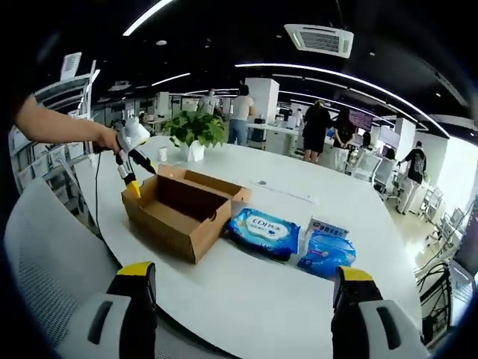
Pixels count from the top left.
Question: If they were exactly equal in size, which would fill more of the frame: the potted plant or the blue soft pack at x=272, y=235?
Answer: the blue soft pack

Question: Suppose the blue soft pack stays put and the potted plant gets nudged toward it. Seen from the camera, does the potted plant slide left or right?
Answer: right

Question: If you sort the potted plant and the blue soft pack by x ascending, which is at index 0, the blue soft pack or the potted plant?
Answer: the potted plant

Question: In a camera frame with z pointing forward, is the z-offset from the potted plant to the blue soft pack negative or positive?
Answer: negative

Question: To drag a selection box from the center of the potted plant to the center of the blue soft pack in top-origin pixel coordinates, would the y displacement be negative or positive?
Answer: positive

